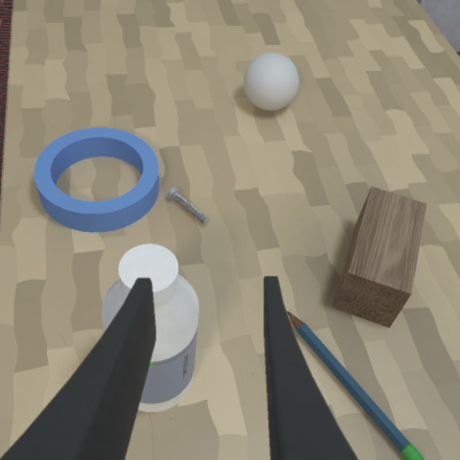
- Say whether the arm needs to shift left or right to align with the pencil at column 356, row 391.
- Right
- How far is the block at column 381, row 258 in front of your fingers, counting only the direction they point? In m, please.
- Roughly 0.246 metres
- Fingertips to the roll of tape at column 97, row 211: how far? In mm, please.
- Roughly 317 millimetres
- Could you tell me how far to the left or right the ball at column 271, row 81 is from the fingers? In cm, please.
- Right by 3.4 centimetres
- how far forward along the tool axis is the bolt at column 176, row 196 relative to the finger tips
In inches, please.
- Roughly 13.0 inches
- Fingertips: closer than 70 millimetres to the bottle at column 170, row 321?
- No
